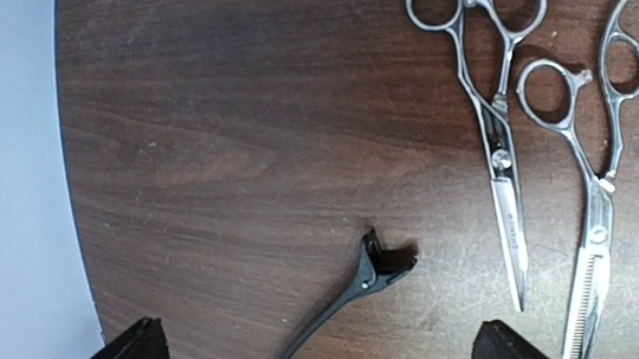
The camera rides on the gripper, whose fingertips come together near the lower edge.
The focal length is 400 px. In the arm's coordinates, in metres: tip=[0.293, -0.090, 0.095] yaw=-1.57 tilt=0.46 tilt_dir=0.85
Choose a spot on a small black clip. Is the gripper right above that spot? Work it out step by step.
Small black clip: at (379, 270)
Going straight down, the gripper lands at: (389, 236)
Gap right in the image ~ -0.003 m
Gap up in the image ~ -0.015 m
Image right, in the arm's axes = (cos(yaw), sin(yaw)) = (cos(-1.57), sin(-1.57)) = (0.001, -1.000)
Image up, in the arm's axes = (-sin(yaw), cos(yaw)) = (1.000, 0.001)
Move = gap right * image right + gap up * image up = -0.003 * (0.001, -1.000) + (-0.015) * (1.000, 0.001) = (-0.015, 0.003) m
Target = tip + move = (0.293, -0.090) + (-0.015, 0.003) = (0.278, -0.087) m
Length of the move = sqrt((-0.015)**2 + 0.003**2) = 0.015 m
Lined up (within 0.02 m)? 0.015 < 0.02, so yes
